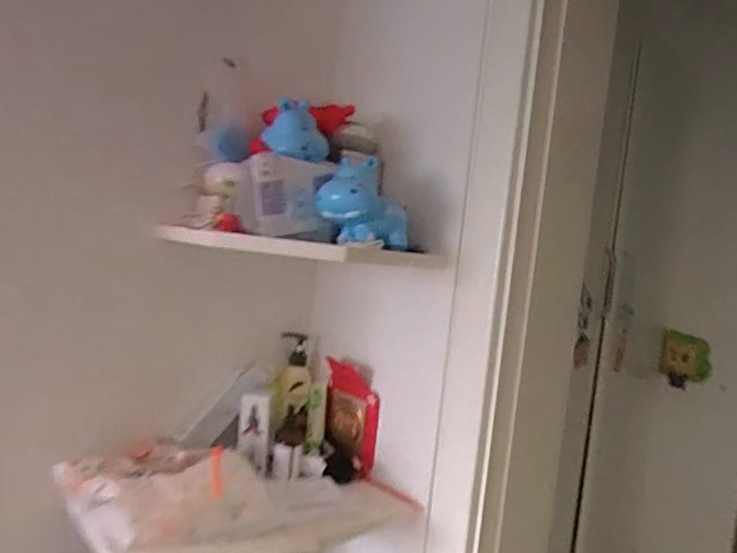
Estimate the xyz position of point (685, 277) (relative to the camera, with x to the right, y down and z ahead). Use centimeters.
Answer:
(99.2, 0.3, 174.8)

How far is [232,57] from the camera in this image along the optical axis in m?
0.824

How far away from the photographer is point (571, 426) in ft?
4.678

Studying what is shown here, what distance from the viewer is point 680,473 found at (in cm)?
169.5

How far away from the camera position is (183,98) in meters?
0.841

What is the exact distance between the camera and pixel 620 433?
1798mm

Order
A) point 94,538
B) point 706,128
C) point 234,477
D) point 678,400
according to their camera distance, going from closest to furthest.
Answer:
point 94,538
point 234,477
point 706,128
point 678,400

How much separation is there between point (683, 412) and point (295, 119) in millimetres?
1560

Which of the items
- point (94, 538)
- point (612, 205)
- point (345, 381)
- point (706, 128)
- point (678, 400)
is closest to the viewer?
point (94, 538)

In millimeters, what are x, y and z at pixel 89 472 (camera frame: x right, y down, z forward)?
(-362, 254, 726)

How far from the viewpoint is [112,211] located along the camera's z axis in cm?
85.4

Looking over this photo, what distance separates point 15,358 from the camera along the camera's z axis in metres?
0.929

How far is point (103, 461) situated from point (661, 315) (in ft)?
5.472

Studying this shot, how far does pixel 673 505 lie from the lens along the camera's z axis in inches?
66.12

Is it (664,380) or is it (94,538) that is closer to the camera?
(94,538)

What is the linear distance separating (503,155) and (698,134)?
1149 millimetres

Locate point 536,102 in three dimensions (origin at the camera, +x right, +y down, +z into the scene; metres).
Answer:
(0.238, -0.246, 0.790)

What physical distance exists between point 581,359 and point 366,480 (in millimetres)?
771

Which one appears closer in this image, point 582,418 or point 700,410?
point 582,418

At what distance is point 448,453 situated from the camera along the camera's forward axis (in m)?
0.802

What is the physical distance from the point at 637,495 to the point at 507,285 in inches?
52.30

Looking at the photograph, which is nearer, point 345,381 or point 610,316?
point 345,381

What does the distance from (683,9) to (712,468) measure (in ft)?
4.211
